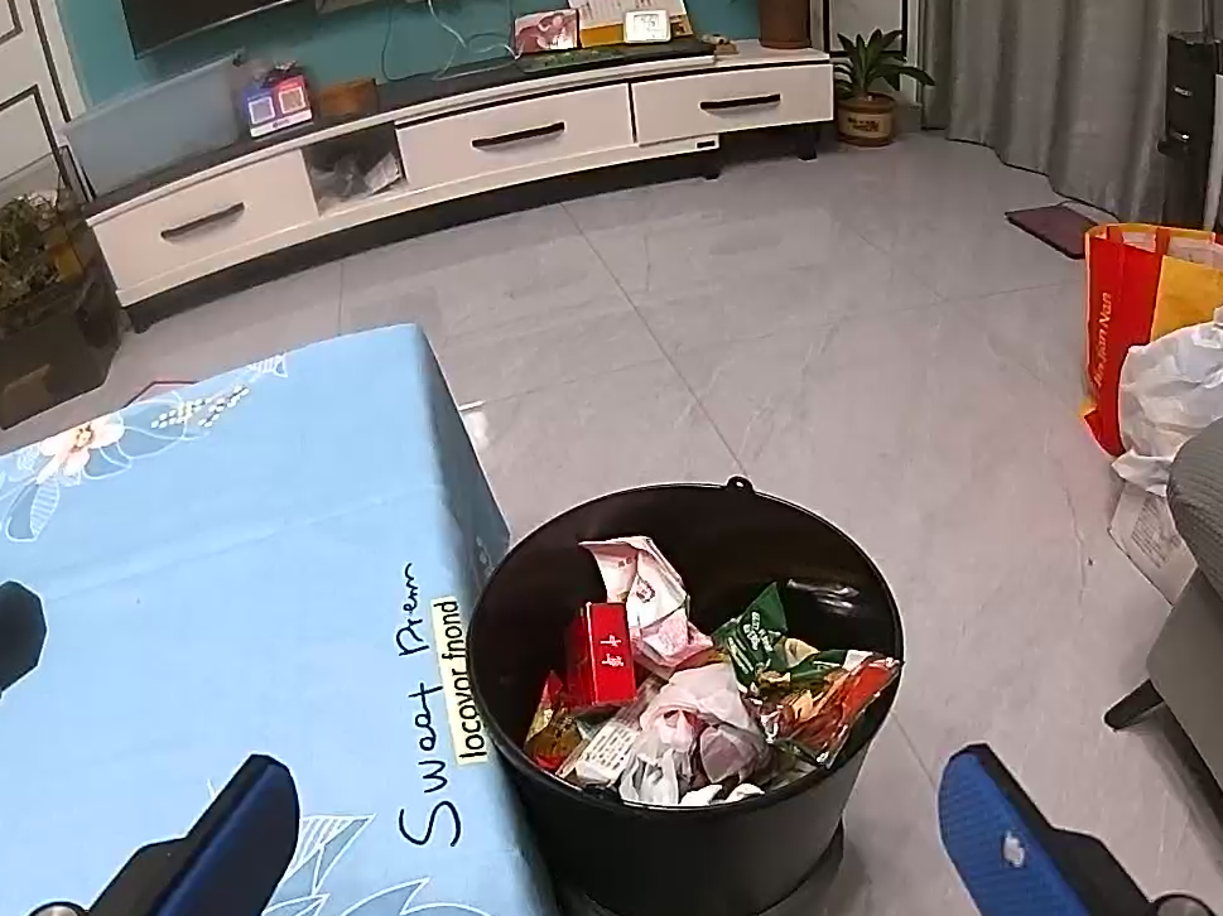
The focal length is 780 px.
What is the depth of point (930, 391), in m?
1.219
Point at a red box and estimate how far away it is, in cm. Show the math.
Pixel: (597, 642)
Edge pixels: (602, 603), (602, 707)
Apparent size = 707 - 603 = 104 px
Physical size ≈ 5.7 cm
Depth = focal length · physical size / apparent size = 780 · 5.7 / 104 = 42.8 cm
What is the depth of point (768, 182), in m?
1.945
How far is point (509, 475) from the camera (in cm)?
116.8
